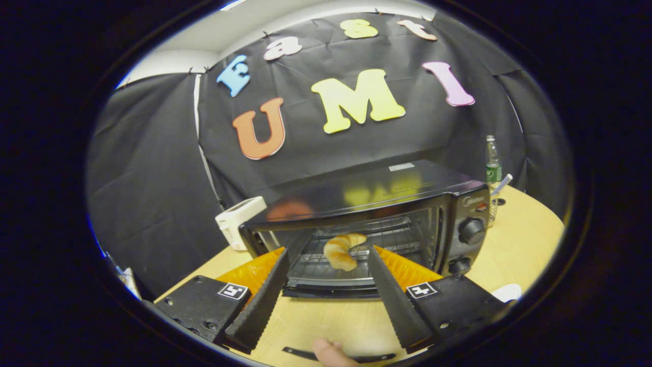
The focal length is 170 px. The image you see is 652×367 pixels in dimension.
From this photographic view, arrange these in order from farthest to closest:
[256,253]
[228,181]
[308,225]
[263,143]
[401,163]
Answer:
[228,181], [263,143], [401,163], [256,253], [308,225]

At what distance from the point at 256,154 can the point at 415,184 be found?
76.1cm

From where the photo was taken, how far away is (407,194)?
0.559ft

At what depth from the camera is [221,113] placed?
77.2 centimetres

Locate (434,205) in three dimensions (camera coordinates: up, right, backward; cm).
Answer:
(-2.1, 11.3, -14.4)

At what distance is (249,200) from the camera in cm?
65.5

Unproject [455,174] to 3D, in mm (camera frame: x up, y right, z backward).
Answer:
(22, 193, -187)

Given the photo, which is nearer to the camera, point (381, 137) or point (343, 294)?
point (343, 294)

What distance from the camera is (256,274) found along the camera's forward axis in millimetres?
91

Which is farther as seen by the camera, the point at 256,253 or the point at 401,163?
the point at 401,163

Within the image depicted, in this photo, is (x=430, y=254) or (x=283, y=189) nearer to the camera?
(x=430, y=254)

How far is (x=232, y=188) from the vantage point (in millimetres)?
861

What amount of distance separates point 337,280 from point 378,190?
0.610 feet

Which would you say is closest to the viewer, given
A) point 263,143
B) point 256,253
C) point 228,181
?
point 256,253

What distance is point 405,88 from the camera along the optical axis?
0.530 metres

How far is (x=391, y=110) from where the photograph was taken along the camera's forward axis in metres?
0.581

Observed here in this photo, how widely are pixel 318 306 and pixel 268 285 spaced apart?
0.238 metres

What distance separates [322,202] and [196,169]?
97.1 cm

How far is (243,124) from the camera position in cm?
74.6

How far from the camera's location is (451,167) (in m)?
0.541

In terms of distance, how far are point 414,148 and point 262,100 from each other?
786 mm

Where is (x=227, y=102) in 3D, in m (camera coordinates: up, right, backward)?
(0.604, -0.623, -0.745)

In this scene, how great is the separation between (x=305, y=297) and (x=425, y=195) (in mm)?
270
